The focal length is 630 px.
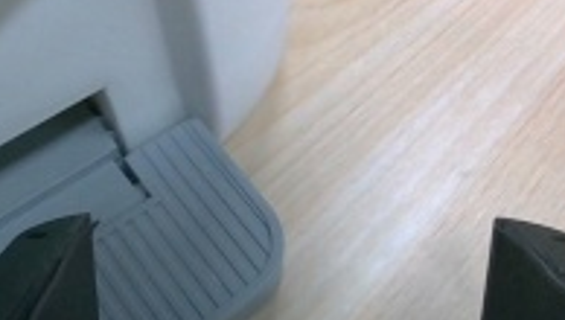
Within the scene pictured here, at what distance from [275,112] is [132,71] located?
4.3 centimetres

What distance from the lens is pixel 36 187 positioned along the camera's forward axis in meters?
0.11

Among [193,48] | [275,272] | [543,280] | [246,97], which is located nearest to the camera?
[543,280]

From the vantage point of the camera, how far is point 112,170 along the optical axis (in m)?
0.11

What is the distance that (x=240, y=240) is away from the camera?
0.10m

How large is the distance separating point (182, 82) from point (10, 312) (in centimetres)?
7.2

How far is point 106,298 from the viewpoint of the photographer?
0.10 m

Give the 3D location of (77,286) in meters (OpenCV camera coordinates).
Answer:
(-0.028, 0.017, 0.082)

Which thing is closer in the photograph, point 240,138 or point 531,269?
point 531,269

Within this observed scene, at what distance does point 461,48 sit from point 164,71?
7.8 centimetres

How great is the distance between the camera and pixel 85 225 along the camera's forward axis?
3.51 inches

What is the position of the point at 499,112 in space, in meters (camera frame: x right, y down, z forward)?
(0.050, -0.011, 0.150)

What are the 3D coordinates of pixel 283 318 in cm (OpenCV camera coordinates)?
(0.0, 3.1, 12.0)

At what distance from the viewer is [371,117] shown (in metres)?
0.15

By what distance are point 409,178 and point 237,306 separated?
0.06 m

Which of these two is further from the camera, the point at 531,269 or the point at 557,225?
the point at 557,225

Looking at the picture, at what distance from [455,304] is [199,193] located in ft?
0.18

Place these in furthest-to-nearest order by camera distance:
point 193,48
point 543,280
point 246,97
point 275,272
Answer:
point 246,97 > point 193,48 > point 275,272 > point 543,280

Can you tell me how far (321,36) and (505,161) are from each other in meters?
0.06

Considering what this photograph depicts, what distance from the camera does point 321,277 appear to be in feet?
0.41

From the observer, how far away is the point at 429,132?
0.15m

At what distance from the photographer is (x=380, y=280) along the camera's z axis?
12.4 cm

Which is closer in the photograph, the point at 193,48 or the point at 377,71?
the point at 193,48
